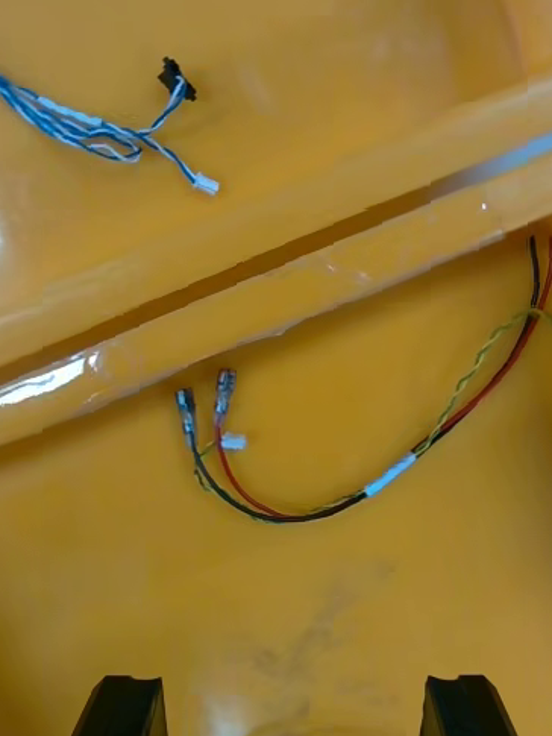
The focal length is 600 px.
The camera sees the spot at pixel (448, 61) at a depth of 8.4 inches.
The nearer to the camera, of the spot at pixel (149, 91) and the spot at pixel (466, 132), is the spot at pixel (466, 132).
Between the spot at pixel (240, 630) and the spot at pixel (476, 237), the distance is 7.2 inches.
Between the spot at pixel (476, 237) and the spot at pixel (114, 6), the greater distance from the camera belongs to the spot at pixel (114, 6).
